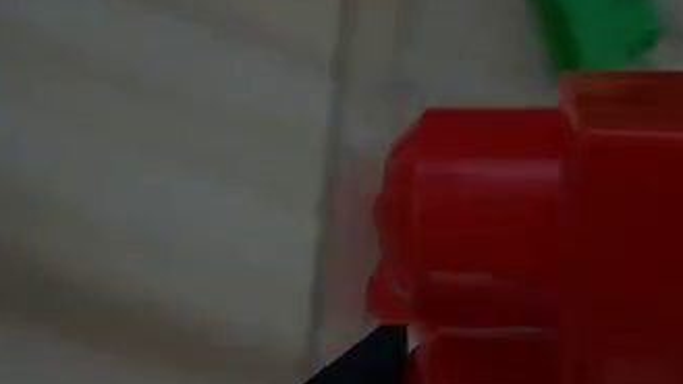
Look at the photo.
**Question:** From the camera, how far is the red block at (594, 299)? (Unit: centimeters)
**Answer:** I'd estimate 7.4 cm.

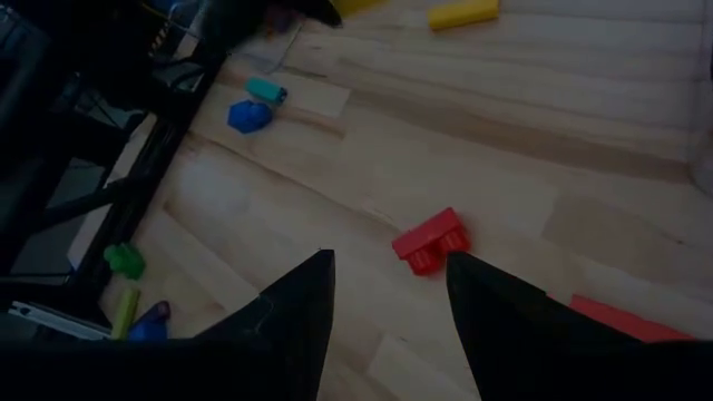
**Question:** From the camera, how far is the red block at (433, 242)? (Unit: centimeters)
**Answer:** I'd estimate 31.8 cm.

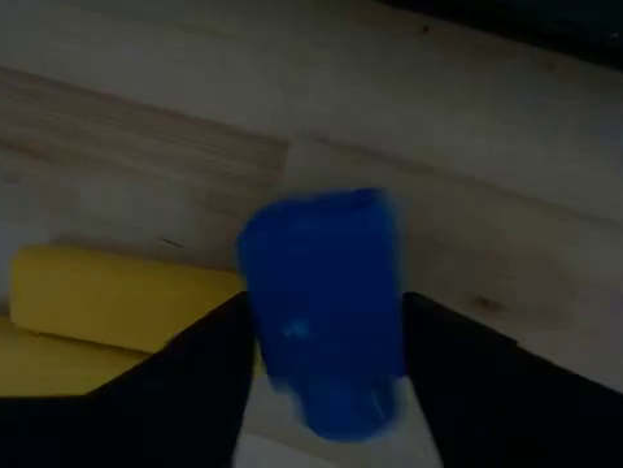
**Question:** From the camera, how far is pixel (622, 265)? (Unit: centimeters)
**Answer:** I'd estimate 11.1 cm.

